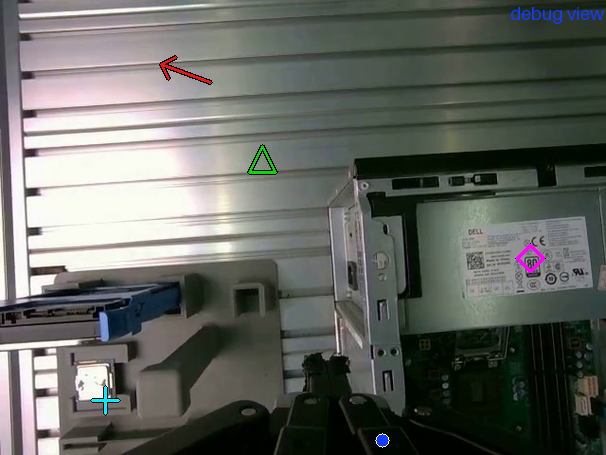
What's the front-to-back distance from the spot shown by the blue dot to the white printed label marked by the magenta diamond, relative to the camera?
5.1 in
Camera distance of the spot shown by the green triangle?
14.9 in
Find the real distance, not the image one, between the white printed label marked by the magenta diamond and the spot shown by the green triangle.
9.9 in
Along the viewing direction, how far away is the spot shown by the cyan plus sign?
13.7 in
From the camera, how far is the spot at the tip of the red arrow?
14.9 in
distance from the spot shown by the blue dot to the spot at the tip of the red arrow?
15.7 in
